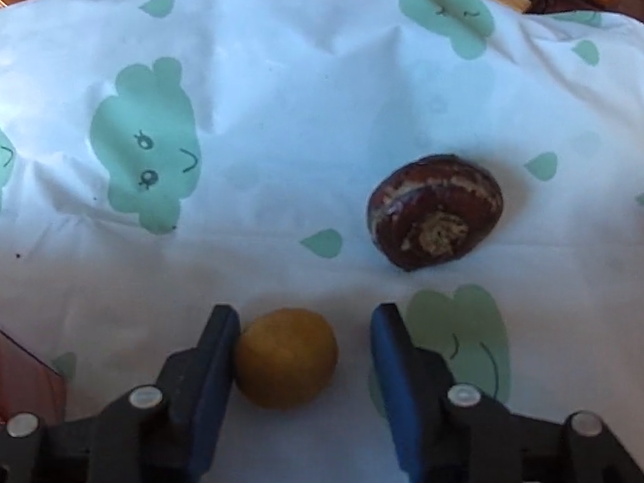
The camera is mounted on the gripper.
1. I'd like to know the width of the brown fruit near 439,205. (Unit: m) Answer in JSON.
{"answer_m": 0.040}
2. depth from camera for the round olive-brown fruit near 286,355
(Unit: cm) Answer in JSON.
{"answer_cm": 9.9}
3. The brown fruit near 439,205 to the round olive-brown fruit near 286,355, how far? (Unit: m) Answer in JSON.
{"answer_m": 0.060}
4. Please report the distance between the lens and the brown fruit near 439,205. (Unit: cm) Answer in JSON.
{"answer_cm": 11.9}
